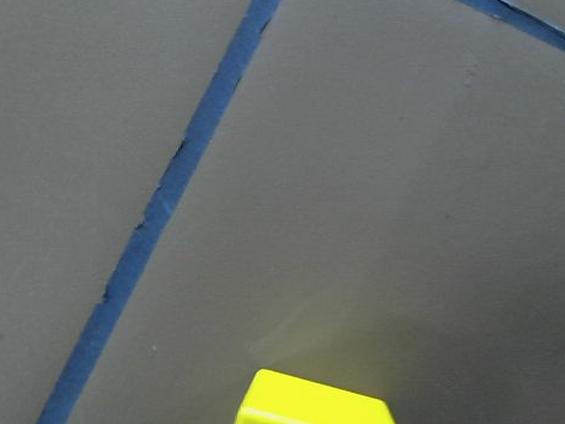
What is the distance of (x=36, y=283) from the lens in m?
0.212

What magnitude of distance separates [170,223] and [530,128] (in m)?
0.141

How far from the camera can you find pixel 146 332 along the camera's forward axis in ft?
0.687

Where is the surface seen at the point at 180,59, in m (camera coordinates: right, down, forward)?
(-0.039, -0.058, 0.214)

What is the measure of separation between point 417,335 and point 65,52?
0.171 m

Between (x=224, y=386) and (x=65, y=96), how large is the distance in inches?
4.90

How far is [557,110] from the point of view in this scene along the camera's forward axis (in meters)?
0.206

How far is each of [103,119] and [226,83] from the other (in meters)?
0.049

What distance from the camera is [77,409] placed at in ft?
0.686

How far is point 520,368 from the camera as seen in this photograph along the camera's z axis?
20.2cm

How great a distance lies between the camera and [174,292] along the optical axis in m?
0.210

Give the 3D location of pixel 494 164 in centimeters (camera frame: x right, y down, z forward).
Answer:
(8.0, -1.8, 20.6)

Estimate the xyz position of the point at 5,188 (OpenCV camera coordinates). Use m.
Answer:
(-0.104, -0.009, 0.215)

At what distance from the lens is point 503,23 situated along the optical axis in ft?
0.685

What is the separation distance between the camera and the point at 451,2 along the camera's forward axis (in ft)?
0.690

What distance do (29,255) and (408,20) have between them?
0.169m

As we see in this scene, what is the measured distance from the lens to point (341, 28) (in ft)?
0.694

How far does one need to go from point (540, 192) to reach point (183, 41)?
14.7 centimetres
